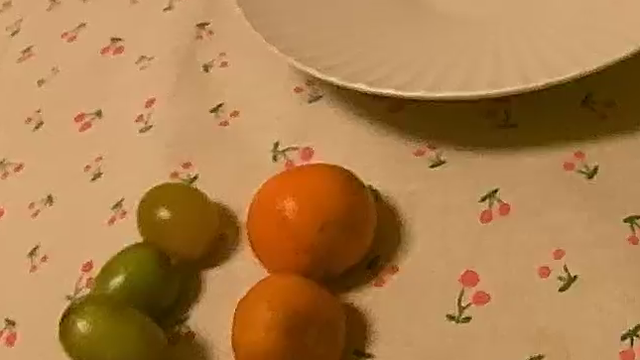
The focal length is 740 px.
If I'm looking into the lens and want the green fruit near <105, 335> moved next to the orange fruit near <315, 214>, do I move it to my right or left? Format: JSON

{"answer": "left"}

After a quarter turn clockwise of the image, which of the orange fruit near <315, 214> or the green fruit near <105, 335> lies closer to the left edge? Format: JSON

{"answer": "the green fruit"}

In a horizontally flipped copy of this photo, is the orange fruit near <315, 214> to the left or right of the green fruit near <105, 335>? Format: JSON

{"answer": "left"}

